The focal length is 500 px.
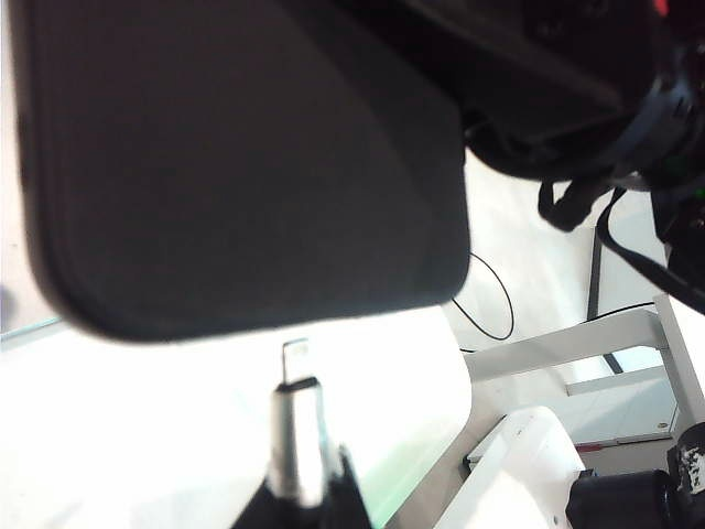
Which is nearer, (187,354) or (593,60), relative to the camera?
(593,60)

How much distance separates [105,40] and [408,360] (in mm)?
361

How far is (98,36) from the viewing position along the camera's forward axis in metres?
0.062

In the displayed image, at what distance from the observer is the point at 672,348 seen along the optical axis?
82.8 centimetres

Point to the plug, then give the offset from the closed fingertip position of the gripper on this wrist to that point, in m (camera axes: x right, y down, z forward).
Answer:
[295,424], offset (-0.002, -0.012, -0.013)

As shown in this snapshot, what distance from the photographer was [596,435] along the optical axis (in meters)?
1.271

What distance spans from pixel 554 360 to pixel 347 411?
802 millimetres

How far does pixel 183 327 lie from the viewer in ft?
0.215

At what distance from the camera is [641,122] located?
135mm

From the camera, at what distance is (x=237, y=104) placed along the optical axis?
0.248 ft

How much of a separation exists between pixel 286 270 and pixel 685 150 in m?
0.188

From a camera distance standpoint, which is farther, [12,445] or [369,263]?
[12,445]

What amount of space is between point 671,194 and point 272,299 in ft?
0.700

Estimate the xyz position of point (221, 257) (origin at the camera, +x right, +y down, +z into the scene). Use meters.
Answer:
(-0.020, -0.001, 0.070)

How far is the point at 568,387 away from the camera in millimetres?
2104

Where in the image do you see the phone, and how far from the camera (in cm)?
[237, 166], 7.4 cm

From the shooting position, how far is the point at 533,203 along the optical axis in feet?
9.038

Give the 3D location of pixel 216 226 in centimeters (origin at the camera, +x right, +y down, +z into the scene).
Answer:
(-2.0, -0.6, 7.0)

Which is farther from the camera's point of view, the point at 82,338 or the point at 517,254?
the point at 517,254
